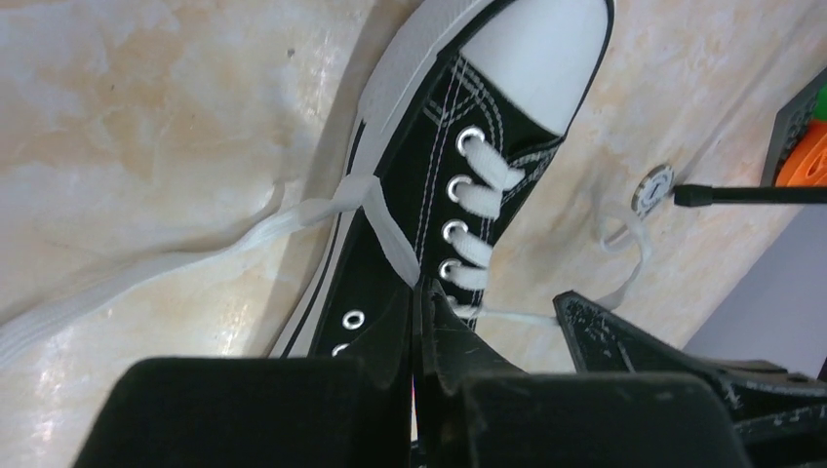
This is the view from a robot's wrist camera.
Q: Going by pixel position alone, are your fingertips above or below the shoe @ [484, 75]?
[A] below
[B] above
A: [A]
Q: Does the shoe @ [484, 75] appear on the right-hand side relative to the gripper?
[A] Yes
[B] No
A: [A]
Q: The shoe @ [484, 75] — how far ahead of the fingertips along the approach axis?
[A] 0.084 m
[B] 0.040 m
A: [B]
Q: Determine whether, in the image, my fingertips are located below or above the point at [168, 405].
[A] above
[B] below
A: [A]
